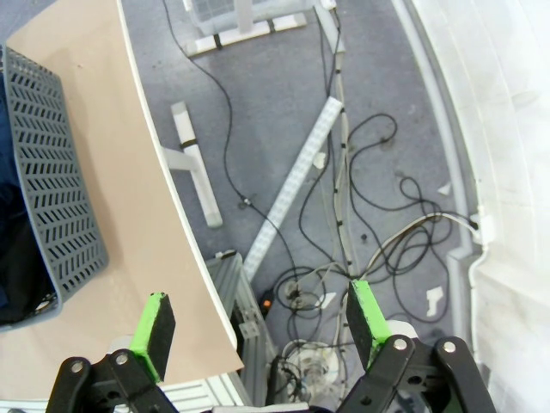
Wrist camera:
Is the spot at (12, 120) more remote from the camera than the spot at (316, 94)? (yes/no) no
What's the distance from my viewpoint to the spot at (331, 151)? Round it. ~121 cm
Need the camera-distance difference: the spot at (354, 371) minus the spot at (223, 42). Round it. ~21 cm
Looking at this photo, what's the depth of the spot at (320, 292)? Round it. ~128 cm
